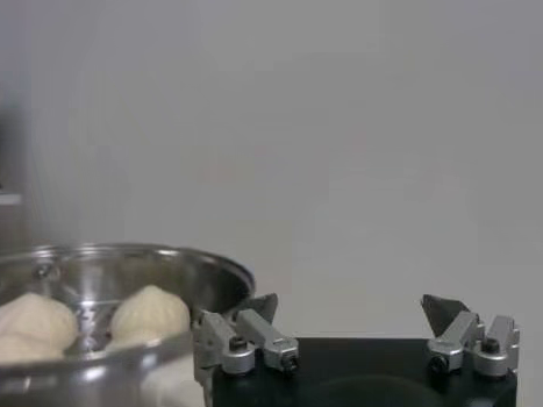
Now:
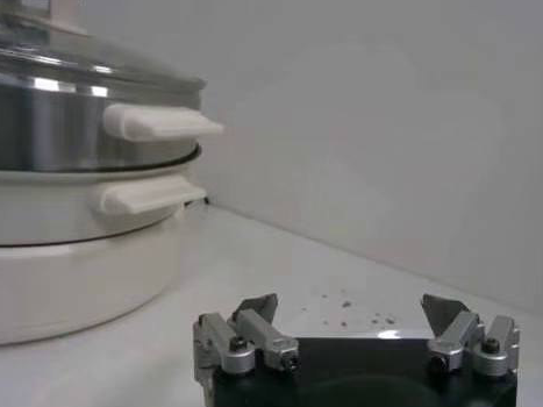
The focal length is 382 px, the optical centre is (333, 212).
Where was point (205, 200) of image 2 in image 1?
hidden
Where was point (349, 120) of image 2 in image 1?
[413, 279]
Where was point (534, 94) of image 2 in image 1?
out of view
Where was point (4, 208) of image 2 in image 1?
out of view
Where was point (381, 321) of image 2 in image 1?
out of view
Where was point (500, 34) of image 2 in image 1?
out of view
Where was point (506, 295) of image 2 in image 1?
out of view
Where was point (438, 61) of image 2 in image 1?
[508, 214]
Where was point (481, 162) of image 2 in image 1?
out of view
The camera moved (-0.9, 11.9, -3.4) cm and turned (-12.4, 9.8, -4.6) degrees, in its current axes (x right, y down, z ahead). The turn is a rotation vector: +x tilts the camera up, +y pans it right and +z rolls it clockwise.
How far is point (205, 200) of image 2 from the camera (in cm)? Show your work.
Match in image 1: hidden, so can't triangulate
Estimated depth: about 69.7 cm
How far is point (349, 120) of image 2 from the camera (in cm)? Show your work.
Match in image 1: (413, 279)
Lens distortion: small
Without the rotation = (413, 279) rotated by (12.4, -9.8, 4.6) degrees = (344, 198)
Shift in y = 198 - 120 = 78 px
Pixels from centre = 198 - 212 = -14 px
Depth = (focal length * move down - pixels from centre * move ahead) / shift = (382 * 11.9 - (-14) * (-3.4)) / 78 = (4545.8 - 47.6) / 78 = 4498.2 / 78 = 57.7 cm
